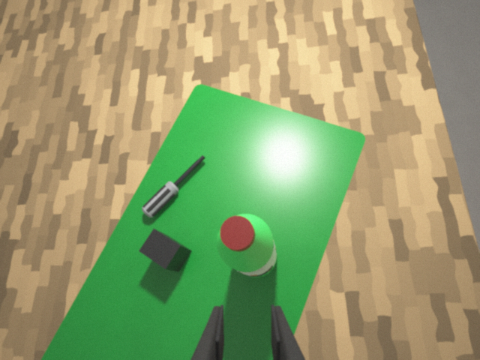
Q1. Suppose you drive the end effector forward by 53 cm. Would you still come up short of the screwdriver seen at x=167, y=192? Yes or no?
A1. No

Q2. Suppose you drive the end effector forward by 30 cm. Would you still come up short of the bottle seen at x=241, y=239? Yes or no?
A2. No

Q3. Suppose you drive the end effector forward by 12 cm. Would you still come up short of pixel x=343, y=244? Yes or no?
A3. Yes

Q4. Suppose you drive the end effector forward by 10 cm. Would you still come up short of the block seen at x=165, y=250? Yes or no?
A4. Yes

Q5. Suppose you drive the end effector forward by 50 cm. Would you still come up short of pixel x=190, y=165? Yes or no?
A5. No

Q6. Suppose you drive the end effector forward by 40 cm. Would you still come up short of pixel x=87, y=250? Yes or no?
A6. No

